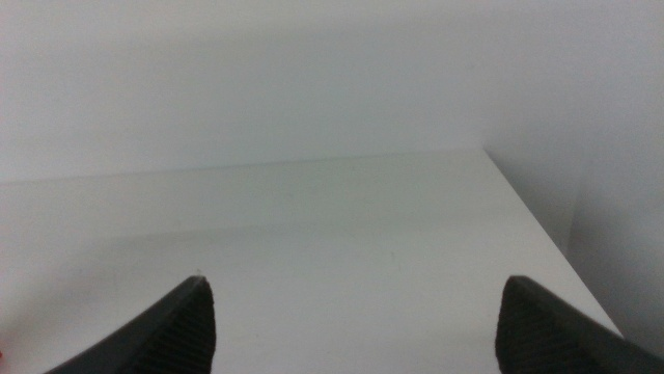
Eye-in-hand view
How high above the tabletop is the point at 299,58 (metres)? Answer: 0.145
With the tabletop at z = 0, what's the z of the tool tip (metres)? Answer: 0.183
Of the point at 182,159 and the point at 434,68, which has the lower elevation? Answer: point at 182,159
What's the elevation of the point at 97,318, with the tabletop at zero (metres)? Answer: 0.000
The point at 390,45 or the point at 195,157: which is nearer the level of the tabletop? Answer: point at 195,157
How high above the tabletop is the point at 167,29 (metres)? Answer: 0.191
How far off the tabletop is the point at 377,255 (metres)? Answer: 0.000
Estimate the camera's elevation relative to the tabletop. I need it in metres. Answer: 0.266
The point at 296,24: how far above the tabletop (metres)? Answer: 0.185
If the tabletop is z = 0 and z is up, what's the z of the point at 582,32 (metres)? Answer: 0.148
